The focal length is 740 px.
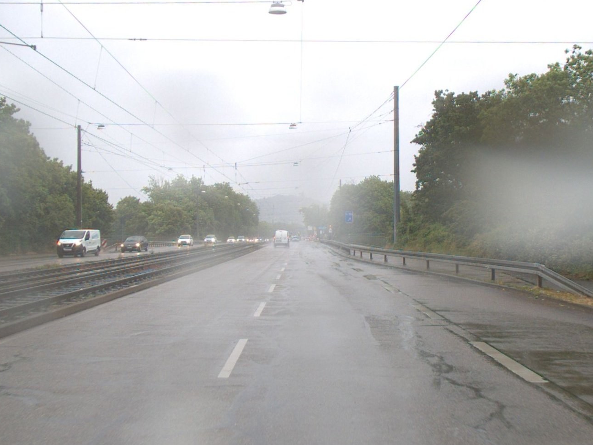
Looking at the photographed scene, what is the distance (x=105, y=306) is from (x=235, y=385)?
8.75 metres

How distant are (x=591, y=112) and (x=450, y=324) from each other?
24899mm

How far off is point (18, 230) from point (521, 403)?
2307 inches

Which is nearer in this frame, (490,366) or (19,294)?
(490,366)

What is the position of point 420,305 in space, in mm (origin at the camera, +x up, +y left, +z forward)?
(-1784, -2795, 16461)

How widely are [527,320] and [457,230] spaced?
27.3 metres

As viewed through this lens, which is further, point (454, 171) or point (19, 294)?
point (454, 171)

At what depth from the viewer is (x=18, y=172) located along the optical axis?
58.4 m

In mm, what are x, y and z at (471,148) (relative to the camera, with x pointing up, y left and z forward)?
(4520, -11273, 47135)

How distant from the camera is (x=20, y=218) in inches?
2311

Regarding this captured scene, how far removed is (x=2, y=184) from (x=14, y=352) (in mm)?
48135

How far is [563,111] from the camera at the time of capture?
1447 inches

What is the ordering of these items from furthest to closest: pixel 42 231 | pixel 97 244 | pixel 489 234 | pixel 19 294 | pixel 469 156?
pixel 42 231, pixel 97 244, pixel 469 156, pixel 489 234, pixel 19 294

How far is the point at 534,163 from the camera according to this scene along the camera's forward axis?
34630 millimetres

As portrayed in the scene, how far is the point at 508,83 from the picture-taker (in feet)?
118

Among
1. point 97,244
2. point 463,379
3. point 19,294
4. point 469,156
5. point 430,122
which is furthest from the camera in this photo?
point 97,244

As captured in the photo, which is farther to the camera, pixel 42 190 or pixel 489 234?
pixel 42 190

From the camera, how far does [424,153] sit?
47.2m

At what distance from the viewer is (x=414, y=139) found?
4947 cm

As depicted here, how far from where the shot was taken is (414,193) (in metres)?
50.6

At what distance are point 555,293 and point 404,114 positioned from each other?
4199 centimetres

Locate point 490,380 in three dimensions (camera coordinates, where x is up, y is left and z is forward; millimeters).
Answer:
(-1655, -2143, 8046)

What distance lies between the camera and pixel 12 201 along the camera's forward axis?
57.2m
